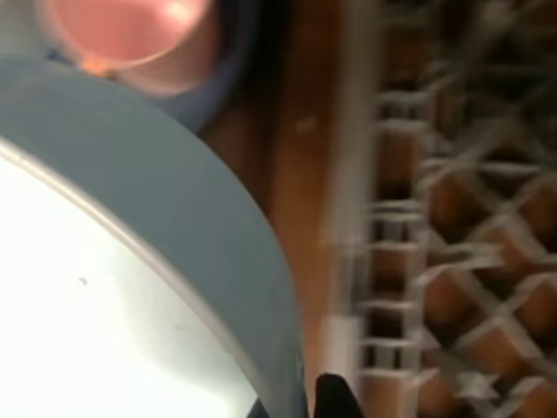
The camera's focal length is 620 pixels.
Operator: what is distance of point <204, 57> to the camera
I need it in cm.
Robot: About 31.1 cm
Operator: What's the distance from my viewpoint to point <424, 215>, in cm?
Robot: About 32.9 cm
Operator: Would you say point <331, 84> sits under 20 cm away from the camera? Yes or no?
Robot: No
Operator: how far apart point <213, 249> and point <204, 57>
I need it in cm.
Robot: About 23.9 cm
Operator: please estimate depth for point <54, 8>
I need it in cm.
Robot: About 28.2 cm
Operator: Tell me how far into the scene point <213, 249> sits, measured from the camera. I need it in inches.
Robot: About 3.5 in
